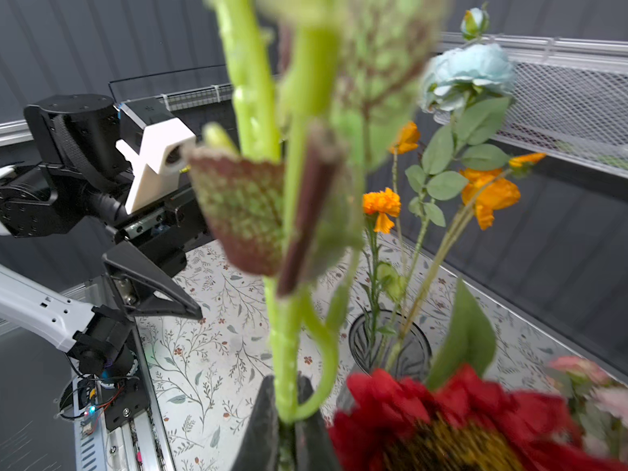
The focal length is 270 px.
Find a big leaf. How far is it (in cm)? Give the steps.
Pixel: (480, 122)
Edges: (476, 103), (493, 134)
Size in the image = sqrt((493 - 476)^2 + (134 - 103)^2) = 35 px
Actual size: about 3.7 cm
Depth = focal length * actual size / size in the image = 270 * 3.7 / 35 = 28.5 cm
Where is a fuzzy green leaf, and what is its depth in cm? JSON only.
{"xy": [437, 157], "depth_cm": 33.1}
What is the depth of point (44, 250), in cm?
64.9
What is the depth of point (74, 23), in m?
0.50
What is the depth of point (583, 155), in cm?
40.3
